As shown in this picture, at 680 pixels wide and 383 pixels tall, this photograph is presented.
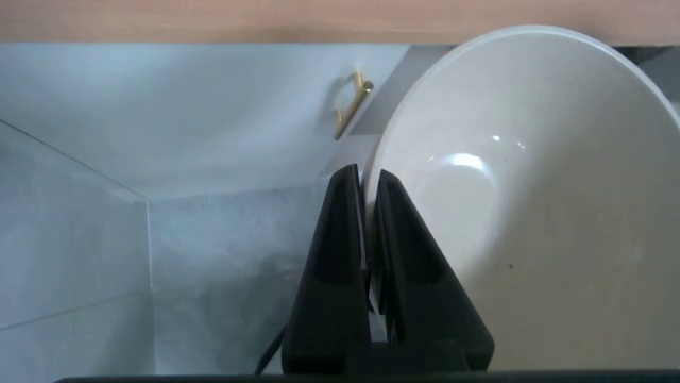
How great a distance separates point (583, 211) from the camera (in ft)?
0.56

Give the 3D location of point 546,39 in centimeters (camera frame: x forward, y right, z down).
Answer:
(13.0, 7.9, -6.0)

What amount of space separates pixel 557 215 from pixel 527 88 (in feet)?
0.23

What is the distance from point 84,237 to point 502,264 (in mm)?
648

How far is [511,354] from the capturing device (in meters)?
0.16

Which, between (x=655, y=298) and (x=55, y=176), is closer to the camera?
(x=655, y=298)

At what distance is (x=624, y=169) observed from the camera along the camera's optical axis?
0.16 metres

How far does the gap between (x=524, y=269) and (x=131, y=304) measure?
0.80m

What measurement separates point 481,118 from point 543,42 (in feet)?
0.14

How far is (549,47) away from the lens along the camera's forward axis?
0.13 metres

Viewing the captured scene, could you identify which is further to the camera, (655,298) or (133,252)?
(133,252)

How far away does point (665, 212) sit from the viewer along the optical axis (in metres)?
0.15

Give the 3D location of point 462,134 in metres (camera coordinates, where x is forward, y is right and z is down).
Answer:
(0.168, 0.060, -0.030)

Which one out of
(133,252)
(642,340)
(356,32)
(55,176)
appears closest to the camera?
(642,340)

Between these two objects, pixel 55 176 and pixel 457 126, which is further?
pixel 55 176

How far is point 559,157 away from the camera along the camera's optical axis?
17.2 cm

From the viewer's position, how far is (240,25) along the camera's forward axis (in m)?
0.20

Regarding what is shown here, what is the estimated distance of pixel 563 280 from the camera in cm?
17.1

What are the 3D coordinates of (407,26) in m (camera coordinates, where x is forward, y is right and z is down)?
(0.228, 0.046, -0.113)

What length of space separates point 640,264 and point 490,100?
99mm

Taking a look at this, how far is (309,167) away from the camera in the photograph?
0.71 meters

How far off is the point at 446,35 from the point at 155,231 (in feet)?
2.78

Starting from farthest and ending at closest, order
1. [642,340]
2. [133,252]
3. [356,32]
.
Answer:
[133,252]
[356,32]
[642,340]
